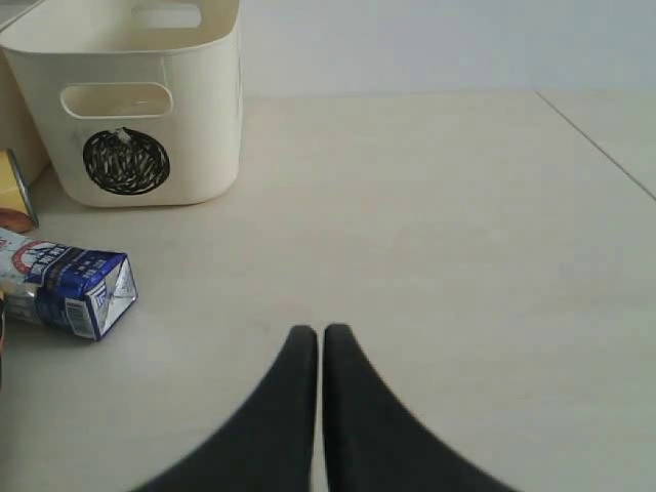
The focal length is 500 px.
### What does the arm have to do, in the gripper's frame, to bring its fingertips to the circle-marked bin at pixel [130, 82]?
Left 14.2 cm / up 3.9 cm / forward 29.3 cm

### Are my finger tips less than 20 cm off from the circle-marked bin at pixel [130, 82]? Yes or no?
No

